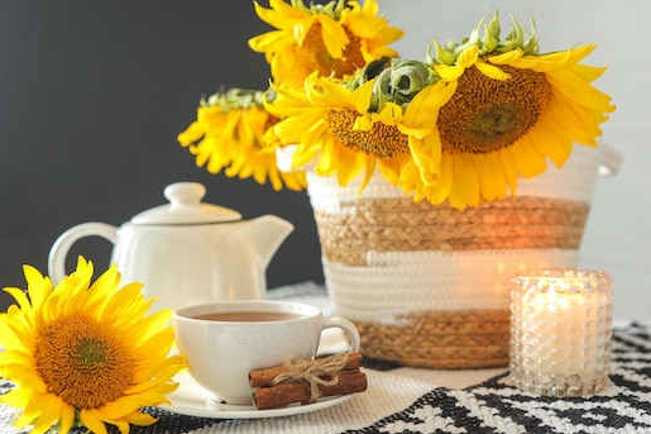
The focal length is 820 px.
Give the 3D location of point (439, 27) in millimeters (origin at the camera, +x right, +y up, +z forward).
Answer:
(334, 556, 2417)

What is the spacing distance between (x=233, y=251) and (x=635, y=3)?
63.3 inches

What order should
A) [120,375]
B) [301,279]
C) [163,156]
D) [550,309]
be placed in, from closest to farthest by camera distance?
1. [120,375]
2. [550,309]
3. [163,156]
4. [301,279]

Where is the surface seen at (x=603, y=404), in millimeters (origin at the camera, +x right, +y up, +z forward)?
(236, -159, 689)

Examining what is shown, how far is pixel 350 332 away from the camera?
0.72 meters

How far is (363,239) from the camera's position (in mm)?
857

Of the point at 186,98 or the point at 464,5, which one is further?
the point at 464,5

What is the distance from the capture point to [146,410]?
68 centimetres

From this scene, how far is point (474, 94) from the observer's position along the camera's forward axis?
0.69 metres

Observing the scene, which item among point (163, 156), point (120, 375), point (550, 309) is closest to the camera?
point (120, 375)

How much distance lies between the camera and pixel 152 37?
1700mm

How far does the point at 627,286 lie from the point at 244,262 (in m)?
1.54

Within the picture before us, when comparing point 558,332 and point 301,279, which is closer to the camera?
point 558,332

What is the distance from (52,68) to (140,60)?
0.20 m

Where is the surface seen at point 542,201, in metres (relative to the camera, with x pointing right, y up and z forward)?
(0.23, 0.02, 0.85)

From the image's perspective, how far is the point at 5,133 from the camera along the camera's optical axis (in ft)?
4.88

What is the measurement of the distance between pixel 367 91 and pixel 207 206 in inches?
11.0

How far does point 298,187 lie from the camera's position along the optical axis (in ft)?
3.30

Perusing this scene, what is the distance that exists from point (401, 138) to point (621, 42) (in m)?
1.60

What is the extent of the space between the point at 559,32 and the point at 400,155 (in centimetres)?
164

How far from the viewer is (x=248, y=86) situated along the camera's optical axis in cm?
186

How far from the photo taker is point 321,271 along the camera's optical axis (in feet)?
7.04

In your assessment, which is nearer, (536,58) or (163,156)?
(536,58)
